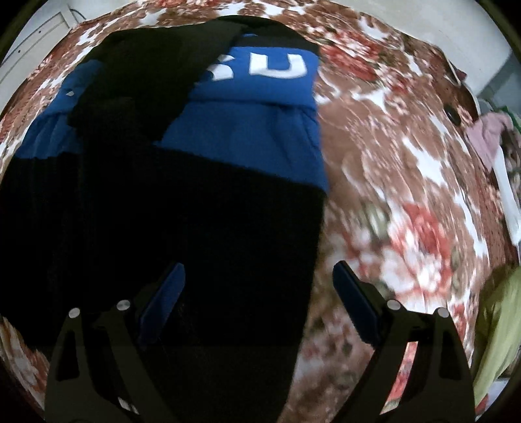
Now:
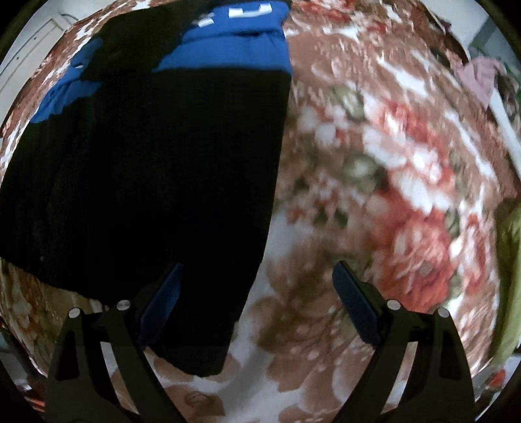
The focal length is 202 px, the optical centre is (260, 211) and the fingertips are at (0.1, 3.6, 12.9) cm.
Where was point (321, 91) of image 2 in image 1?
[352, 211]
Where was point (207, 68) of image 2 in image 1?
[224, 159]
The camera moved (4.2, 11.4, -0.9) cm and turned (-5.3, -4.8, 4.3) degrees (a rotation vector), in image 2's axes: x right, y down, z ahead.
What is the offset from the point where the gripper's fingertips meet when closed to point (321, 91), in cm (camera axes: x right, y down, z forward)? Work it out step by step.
Same point in image 1: (352, 211)
Lens distortion: too large to triangulate
Estimated depth ≈ 20.4 cm
Right of the camera ≈ 7.4 cm
Down from the camera ≈ -14.5 cm
Offset = (right, down, depth) - fingertips = (7.4, -14.5, 20.4) - (0.1, 3.6, 12.9) = (7.3, -18.1, 7.5) cm
Between the fingers? no
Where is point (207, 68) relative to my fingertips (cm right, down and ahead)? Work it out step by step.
Same point in image 1: (224, 159)
Lens distortion: too large to triangulate
Estimated depth ≈ 19.0 cm
Right of the camera ≈ -6.3 cm
Down from the camera ≈ -17.2 cm
Offset = (right, down, depth) - fingertips = (-6.3, -17.2, 19.0) - (0.1, 3.6, 12.9) = (-6.4, -20.8, 6.1) cm
Between the fingers? no
